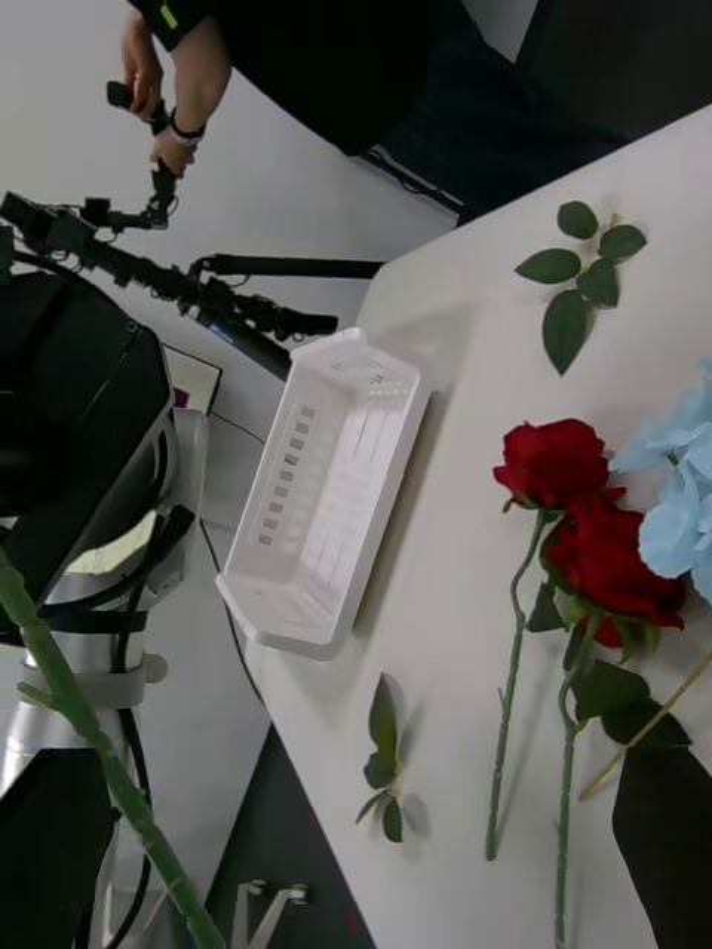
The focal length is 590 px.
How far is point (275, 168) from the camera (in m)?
2.187
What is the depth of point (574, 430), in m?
0.398
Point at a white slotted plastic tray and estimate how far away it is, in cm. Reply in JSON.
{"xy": [328, 490], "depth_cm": 86.6}
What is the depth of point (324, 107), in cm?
98.1
